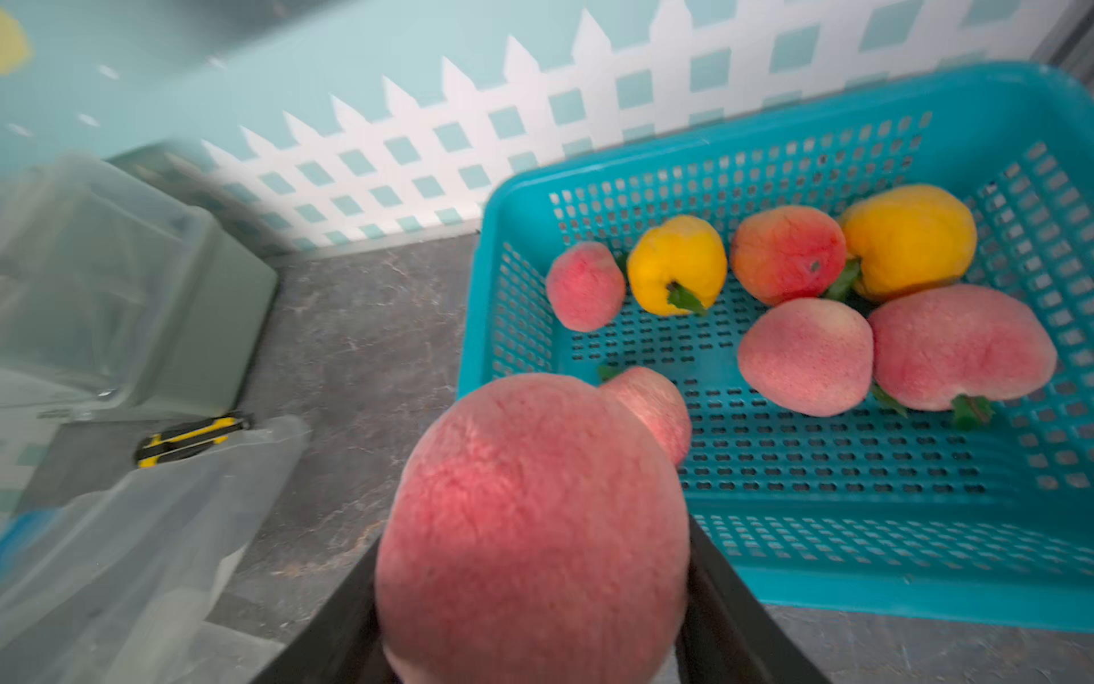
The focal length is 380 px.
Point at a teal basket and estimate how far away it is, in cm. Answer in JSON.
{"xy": [868, 509], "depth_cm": 24.0}
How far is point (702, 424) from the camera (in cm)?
29.6
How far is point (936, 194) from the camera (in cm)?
25.0
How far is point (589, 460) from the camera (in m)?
0.068
